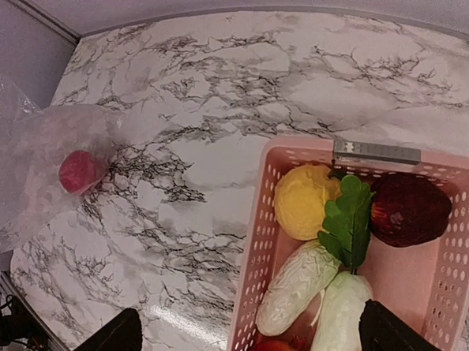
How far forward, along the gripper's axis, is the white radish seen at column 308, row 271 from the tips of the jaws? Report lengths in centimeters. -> around 12.4 cm
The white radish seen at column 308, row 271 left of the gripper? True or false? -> false
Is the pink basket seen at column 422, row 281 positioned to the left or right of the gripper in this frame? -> right
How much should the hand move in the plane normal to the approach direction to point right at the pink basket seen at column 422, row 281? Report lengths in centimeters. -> right: 19.5 cm; down: 11.5 cm
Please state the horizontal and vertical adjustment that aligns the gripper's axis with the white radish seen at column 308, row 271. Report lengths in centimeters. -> right: 5.9 cm; down: 9.3 cm
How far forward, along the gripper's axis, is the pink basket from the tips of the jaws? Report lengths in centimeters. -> around 11.3 cm
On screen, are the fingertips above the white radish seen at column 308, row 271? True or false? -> false
